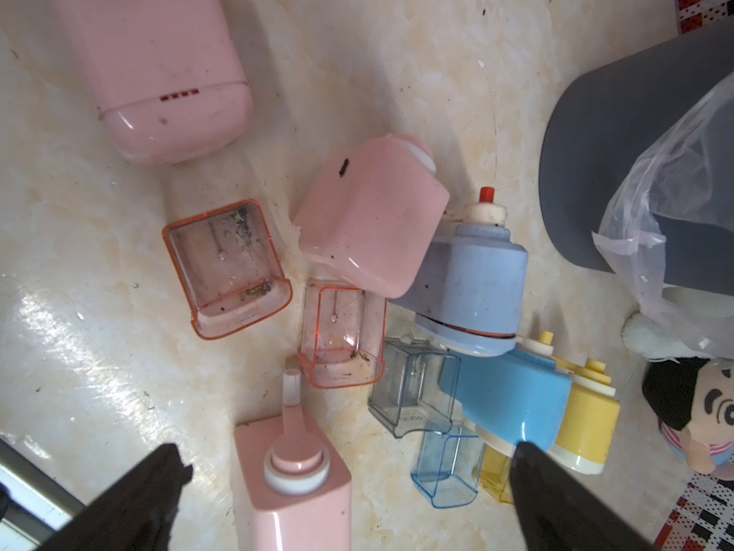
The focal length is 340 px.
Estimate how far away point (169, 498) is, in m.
0.09
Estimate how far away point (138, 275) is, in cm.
19.0
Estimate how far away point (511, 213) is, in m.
0.32
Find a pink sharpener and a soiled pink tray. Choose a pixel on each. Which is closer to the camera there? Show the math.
Pink sharpener: at (294, 492), depth ≈ 17.0 cm
Soiled pink tray: at (226, 268), depth ≈ 21.1 cm
Compare the depths: 17.0 < 21.1
Closer: pink sharpener
